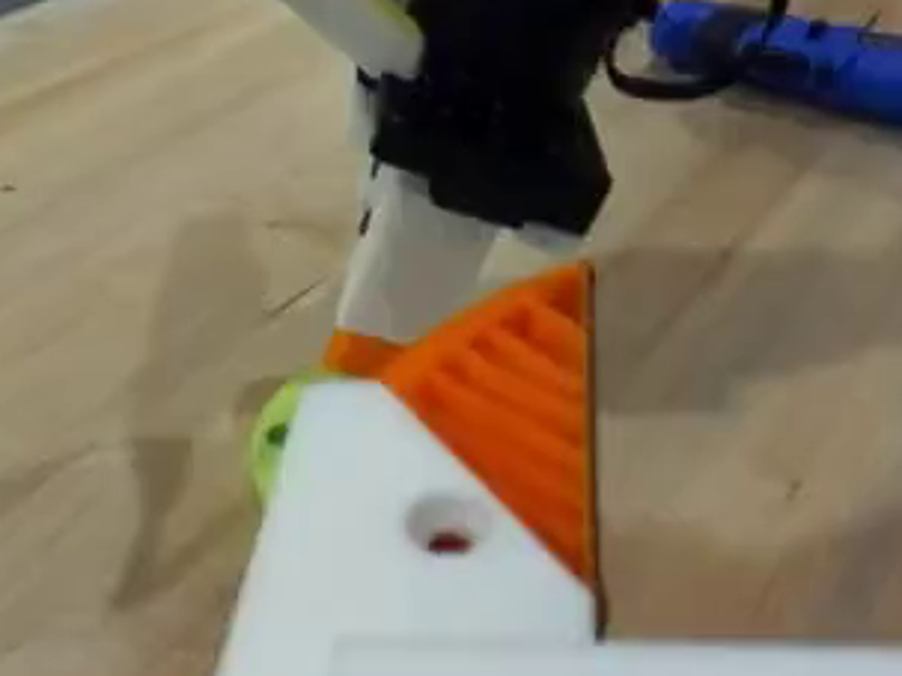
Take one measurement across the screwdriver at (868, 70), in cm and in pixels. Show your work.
True size ≈ 4.1 cm
Endpoints: (860, 113), (876, 34)
Apparent size = √((876 − 860)² + (113 − 34)²) = 81 px
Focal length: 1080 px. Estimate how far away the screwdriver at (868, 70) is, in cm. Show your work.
Depth = focal length × true size / apparent size = 1080 × 4.1 / 81 = 54.7 cm
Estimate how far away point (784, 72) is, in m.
0.580
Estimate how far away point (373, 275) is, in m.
0.307
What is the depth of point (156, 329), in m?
0.428
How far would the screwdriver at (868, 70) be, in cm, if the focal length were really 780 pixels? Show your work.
Depth = focal length × true size / apparent size = 780 × 4.1 / 81 = 39.5 cm
